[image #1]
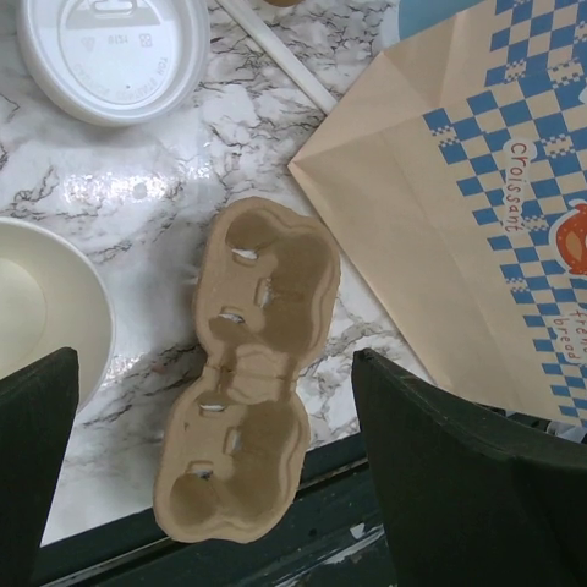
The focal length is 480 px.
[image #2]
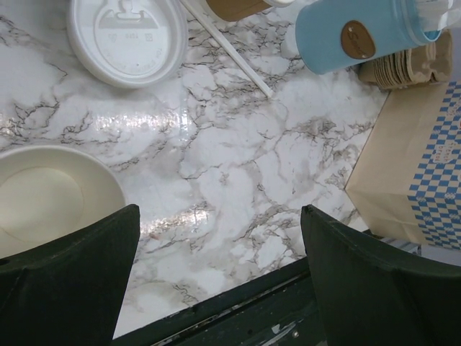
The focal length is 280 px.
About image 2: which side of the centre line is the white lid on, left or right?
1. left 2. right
1
